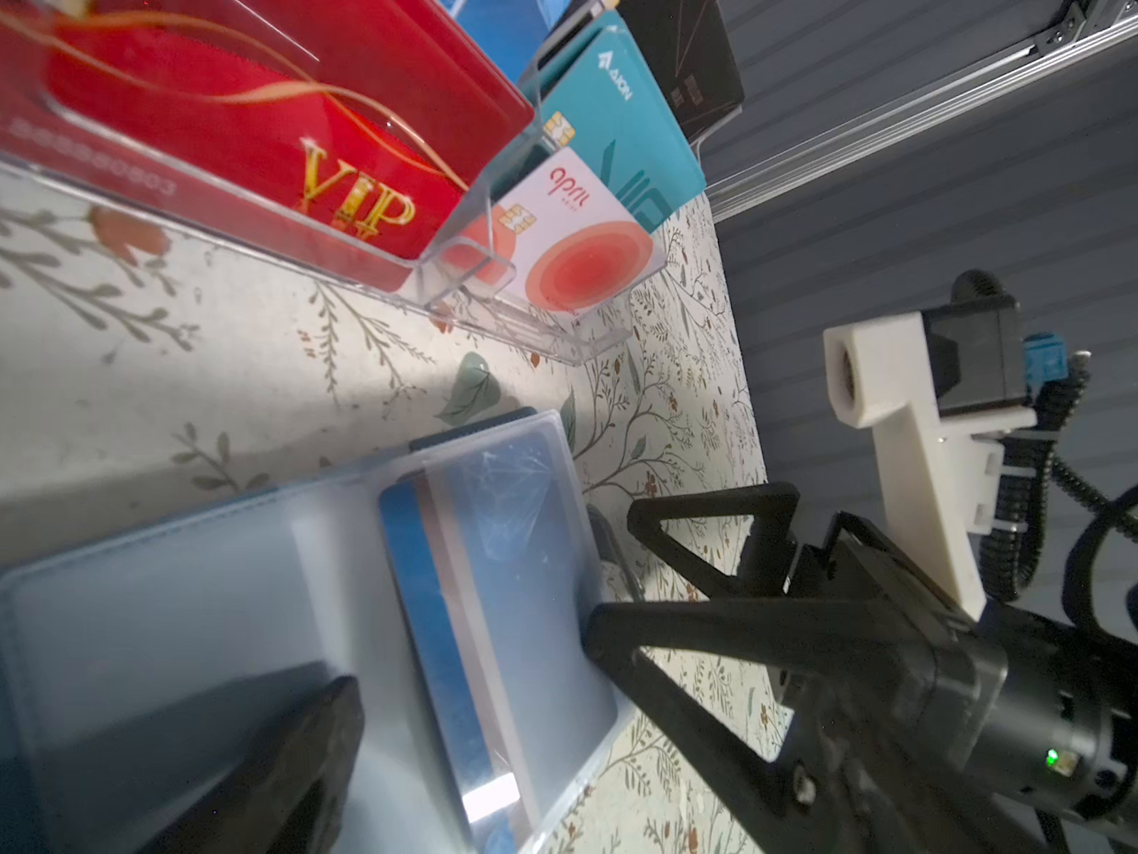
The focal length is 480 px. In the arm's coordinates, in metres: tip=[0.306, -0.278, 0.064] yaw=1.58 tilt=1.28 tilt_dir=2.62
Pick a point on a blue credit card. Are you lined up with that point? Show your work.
Blue credit card: pixel (488, 591)
Spot straight below the gripper: (473, 707)
Error right in the image ≈ -0.003 m
Error up in the image ≈ 0.023 m
Image right, in the arm's axes = (cos(yaw), sin(yaw)) = (cos(1.58), sin(1.58)) = (-0.009, 1.000)
Image up, in the arm's axes = (-sin(yaw), cos(yaw)) = (-1.000, -0.009)
Move = error right × image right + error up × image up = -0.003 × (-0.009, 1.000) + 0.023 × (-1.000, -0.009) = (-0.023, -0.003) m
Target = tip + move = (0.306, -0.278) + (-0.023, -0.003) = (0.283, -0.281) m
Length of the move = √((-0.023)² + (-0.003)²) = 0.023 m
Lined up (within 0.02 m)? 0.023 ≥ 0.02, so no
